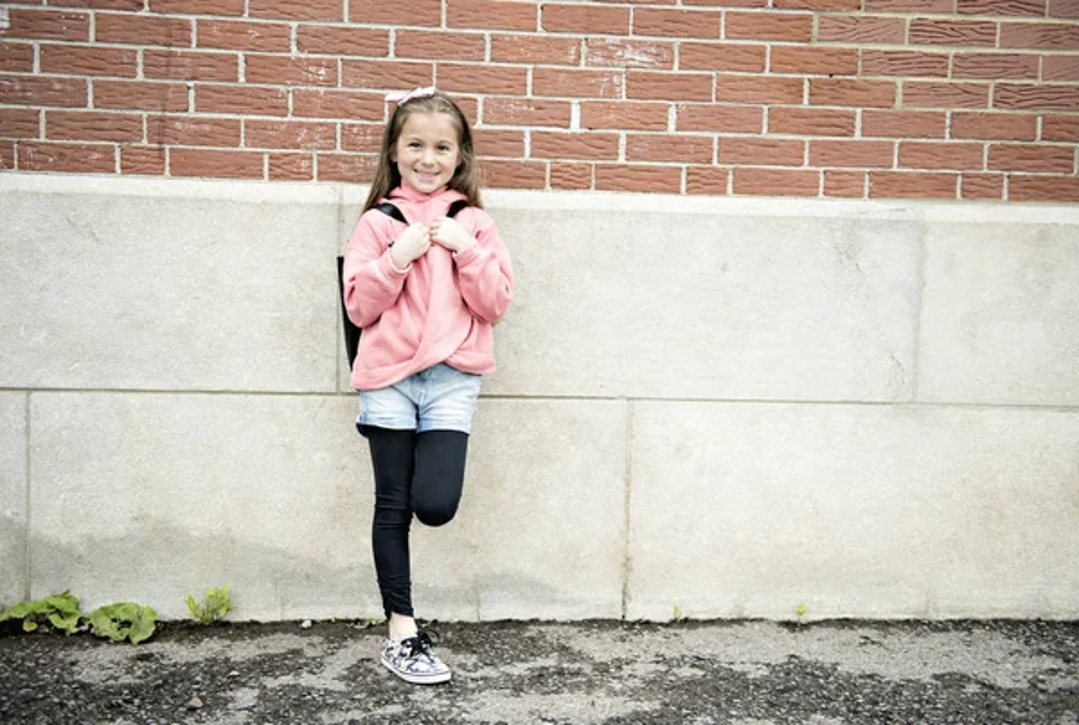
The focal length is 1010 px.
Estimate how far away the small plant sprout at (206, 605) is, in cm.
363.9
